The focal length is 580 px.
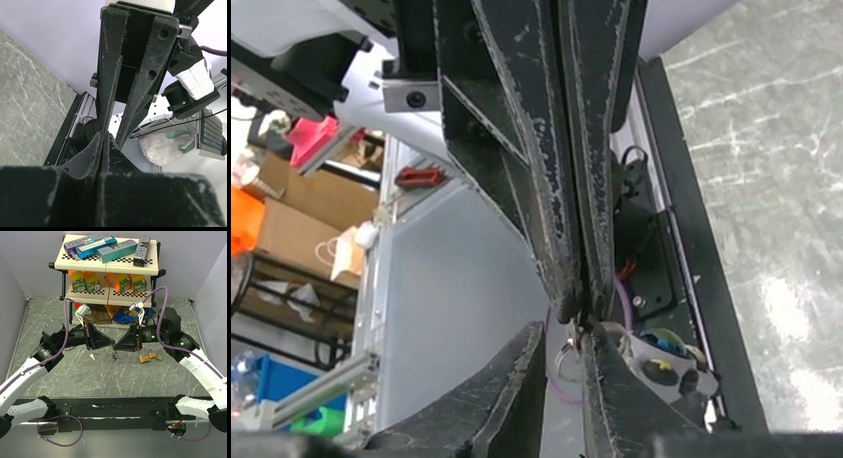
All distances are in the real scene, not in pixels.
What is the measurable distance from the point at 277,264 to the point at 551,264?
236.0cm

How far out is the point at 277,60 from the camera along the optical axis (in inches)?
18.13

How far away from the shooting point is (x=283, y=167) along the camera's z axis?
2.409 meters

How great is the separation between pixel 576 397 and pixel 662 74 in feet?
1.365

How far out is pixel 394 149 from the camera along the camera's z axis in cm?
117.8

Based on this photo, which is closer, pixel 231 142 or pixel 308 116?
pixel 308 116

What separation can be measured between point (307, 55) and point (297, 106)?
1.67 inches

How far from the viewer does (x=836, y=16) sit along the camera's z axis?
0.588 meters

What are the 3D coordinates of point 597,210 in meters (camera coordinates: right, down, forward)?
(0.014, -0.004, 0.132)

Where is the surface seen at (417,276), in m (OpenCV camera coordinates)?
(-0.184, 0.074, 0.918)

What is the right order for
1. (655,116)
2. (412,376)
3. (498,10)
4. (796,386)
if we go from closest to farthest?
(498,10), (796,386), (655,116), (412,376)

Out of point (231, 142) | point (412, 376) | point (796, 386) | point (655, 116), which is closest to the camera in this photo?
point (796, 386)

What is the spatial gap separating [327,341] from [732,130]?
211.1 cm

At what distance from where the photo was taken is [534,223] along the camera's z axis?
0.151 meters

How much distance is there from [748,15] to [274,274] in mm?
2101

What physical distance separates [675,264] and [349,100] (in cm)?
34.1

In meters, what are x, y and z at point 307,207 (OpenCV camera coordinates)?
(-0.938, -0.087, 2.461)

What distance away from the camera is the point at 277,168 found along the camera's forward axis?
2398 mm

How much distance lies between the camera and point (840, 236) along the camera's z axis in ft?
1.576

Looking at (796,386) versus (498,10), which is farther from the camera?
(796,386)

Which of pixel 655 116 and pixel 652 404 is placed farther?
pixel 655 116

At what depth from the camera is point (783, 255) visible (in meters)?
0.510

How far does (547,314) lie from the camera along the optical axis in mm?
678
